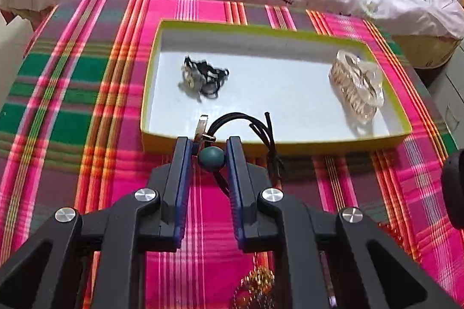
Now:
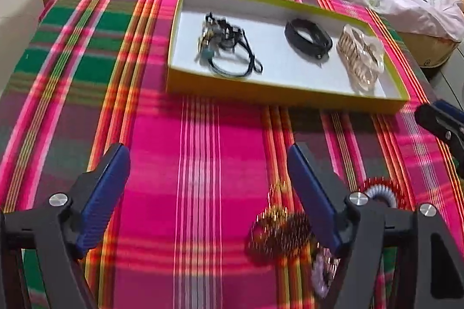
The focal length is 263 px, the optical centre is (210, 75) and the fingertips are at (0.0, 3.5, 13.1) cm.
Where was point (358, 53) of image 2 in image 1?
[355, 87]
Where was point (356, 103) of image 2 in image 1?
[353, 145]
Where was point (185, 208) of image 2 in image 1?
[167, 274]
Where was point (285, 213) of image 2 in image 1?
[271, 276]
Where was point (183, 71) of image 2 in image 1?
[155, 134]
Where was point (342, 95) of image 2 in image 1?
[337, 142]
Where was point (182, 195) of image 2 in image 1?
[163, 261]
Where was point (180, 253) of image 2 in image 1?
out of view
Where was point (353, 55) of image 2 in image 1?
[350, 88]
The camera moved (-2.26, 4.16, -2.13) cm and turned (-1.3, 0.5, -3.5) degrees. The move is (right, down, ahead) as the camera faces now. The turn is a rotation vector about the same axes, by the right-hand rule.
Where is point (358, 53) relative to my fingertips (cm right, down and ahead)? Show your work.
In image 1: (355, 87)
Lens distortion: too large to triangulate
Estimated depth ≈ 28.2 cm
Right of the camera ≈ 18.0 cm
Down from the camera ≈ -2.7 cm
Offset = (right, down, depth) - fingertips = (18.0, -2.7, 28.2) - (0.0, 3.5, 13.1) = (18.0, -6.2, 15.1) cm
Would the fingertips close on that exact spot? no
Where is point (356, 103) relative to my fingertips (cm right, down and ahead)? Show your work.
In image 1: (353, 145)
Lens distortion: too large to triangulate
Estimated depth ≈ 24.5 cm
Right of the camera ≈ 15.4 cm
Down from the camera ≈ 2.8 cm
Offset = (right, down, depth) - fingertips = (15.4, 2.8, 24.5) - (0.0, 3.5, 13.1) = (15.4, -0.7, 11.4) cm
Would the fingertips close on that exact spot? no
